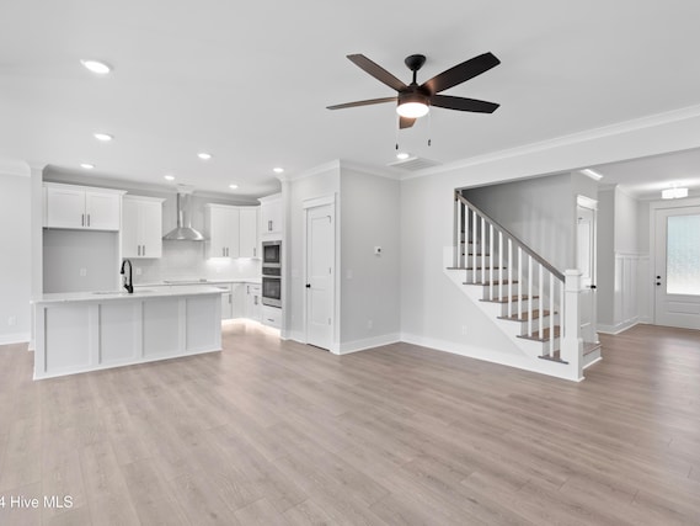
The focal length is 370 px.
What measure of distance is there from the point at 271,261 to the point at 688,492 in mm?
6129

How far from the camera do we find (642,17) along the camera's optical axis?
2.15m

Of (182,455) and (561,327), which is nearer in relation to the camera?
(182,455)

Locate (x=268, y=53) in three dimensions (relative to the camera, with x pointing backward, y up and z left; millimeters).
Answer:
(-2561, 1426, 553)

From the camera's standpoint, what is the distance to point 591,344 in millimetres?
5130

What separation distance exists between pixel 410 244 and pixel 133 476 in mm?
4676

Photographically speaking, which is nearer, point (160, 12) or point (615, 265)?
point (160, 12)

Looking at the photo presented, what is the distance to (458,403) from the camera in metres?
3.51

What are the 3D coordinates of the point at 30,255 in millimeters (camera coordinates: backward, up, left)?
(-5953, 116, 5031)

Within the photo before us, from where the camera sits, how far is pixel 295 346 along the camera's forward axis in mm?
5783

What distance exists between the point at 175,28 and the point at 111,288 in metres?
5.85

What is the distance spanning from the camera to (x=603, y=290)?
271 inches

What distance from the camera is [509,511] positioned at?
201 cm

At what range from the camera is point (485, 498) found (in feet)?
6.98

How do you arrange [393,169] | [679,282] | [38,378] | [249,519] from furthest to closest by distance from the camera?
[679,282] → [393,169] → [38,378] → [249,519]

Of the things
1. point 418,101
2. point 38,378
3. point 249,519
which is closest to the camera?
point 249,519

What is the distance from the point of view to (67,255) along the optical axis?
21.0 ft

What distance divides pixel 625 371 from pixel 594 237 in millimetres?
2206

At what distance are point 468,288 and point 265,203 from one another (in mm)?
4156

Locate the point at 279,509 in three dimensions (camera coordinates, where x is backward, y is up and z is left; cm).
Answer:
(-204, -134, 38)

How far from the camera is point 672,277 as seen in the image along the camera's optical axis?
296 inches

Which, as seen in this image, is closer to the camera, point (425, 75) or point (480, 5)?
point (480, 5)

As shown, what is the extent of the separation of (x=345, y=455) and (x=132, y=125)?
12.5 feet
